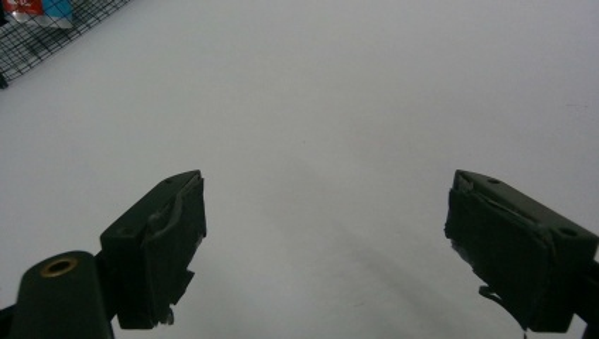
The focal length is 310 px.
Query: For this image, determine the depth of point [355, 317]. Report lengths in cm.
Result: Around 14.3 cm.
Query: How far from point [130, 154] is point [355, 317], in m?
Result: About 0.198 m, straight-line.
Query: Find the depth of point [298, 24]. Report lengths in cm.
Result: About 27.2 cm from the camera.
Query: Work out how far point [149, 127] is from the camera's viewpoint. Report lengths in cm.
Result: It's roughly 24.5 cm from the lens.
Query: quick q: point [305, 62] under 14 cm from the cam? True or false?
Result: False
